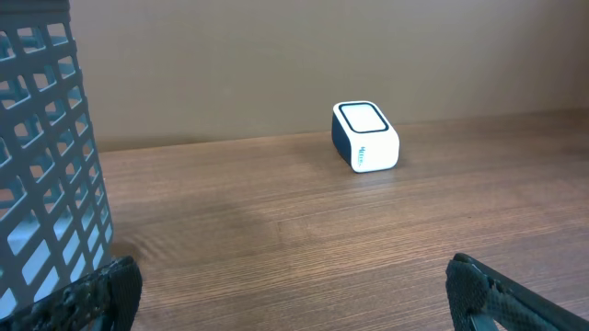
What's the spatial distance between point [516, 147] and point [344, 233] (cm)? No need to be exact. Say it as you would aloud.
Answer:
Forty-seven centimetres
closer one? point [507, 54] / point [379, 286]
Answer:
Point [379, 286]
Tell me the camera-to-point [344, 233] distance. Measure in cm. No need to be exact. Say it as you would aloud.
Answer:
Thirty-seven centimetres
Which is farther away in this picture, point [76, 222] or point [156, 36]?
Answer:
Point [156, 36]
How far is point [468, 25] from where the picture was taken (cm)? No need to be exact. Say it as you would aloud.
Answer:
Sixty-three centimetres
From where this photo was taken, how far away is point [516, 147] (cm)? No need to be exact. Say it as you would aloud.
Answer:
Sixty centimetres
